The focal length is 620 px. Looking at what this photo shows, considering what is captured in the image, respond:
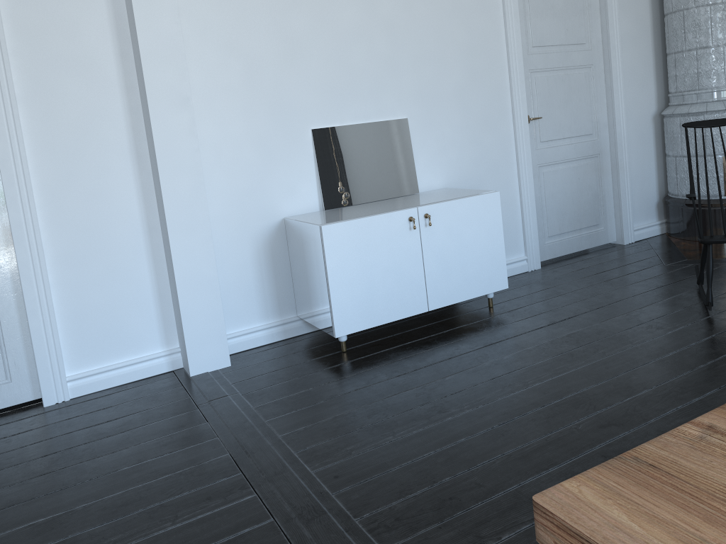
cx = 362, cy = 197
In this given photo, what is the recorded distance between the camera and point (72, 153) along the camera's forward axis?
3206 millimetres

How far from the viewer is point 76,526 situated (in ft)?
6.93

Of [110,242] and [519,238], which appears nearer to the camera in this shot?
[110,242]

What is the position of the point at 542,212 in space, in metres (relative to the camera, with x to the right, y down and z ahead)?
(1.38, 0.11, 4.81)

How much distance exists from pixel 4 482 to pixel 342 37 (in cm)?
286

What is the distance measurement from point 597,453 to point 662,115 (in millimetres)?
3937

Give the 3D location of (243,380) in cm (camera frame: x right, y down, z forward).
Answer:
(-62, 94, 322)

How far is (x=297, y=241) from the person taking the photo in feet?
11.9

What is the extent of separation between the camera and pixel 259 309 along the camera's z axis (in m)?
3.72

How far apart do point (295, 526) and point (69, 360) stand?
6.04ft

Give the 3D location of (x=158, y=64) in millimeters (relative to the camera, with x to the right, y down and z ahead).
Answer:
(-1046, -680, 3193)

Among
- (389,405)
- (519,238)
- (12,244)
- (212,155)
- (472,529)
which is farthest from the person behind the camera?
(519,238)

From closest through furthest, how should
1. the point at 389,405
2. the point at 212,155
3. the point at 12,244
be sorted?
1. the point at 389,405
2. the point at 12,244
3. the point at 212,155

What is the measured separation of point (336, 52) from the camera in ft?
12.7

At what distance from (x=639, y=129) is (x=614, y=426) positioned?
3472 millimetres

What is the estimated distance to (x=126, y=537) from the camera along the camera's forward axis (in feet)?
6.61

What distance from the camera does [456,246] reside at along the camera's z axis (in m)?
3.68

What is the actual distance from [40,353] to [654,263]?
3978mm

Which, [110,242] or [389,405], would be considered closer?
[389,405]

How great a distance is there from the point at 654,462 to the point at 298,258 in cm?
289

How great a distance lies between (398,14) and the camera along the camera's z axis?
407 centimetres

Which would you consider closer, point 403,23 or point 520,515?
point 520,515

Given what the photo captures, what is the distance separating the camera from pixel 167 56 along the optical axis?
3.21 meters
